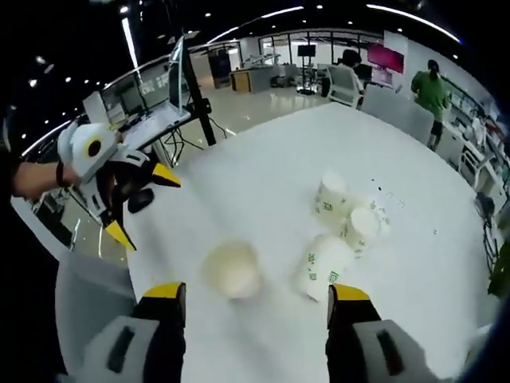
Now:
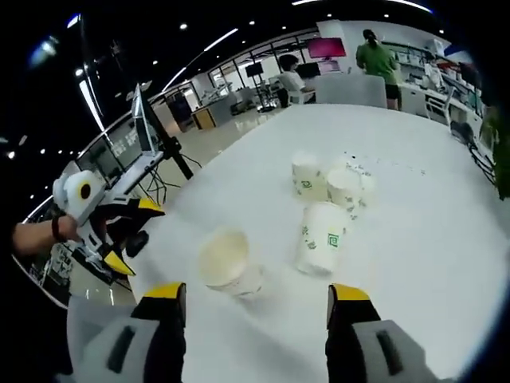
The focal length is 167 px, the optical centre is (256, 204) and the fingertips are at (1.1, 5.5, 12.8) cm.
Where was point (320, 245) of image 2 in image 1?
[321, 279]
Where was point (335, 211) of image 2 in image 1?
[344, 252]
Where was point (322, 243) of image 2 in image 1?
[323, 278]
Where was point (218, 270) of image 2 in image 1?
[220, 277]
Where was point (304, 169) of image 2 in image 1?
[332, 193]
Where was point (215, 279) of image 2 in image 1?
[215, 285]
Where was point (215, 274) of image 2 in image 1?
[216, 280]
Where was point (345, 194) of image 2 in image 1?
[360, 238]
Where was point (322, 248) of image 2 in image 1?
[321, 282]
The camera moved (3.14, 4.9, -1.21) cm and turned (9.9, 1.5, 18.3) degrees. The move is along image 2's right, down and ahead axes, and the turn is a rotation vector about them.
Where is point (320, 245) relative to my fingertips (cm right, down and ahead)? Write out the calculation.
Same point in image 1: (321, 279)
Lens distortion: too large to triangulate
Depth by eye ≈ 18.8 cm
Right of the camera ≈ 7.8 cm
Down from the camera ≈ 4.9 cm
From the fingertips = (right, down, depth) - fingertips = (7.8, 4.9, 18.8) - (1.1, 5.5, 12.8) = (6.7, -0.6, 6.0) cm
Between the fingers? no
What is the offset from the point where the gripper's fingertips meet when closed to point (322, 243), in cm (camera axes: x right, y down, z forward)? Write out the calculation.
Same point in image 1: (323, 278)
Lens distortion: too large to triangulate
Depth by eye ≈ 18.9 cm
Right of the camera ≈ 8.1 cm
Down from the camera ≈ 4.7 cm
From the fingertips = (right, down, depth) - fingertips = (8.1, 4.7, 18.9) - (1.1, 5.5, 12.8) = (7.0, -0.8, 6.1) cm
Between the fingers? no
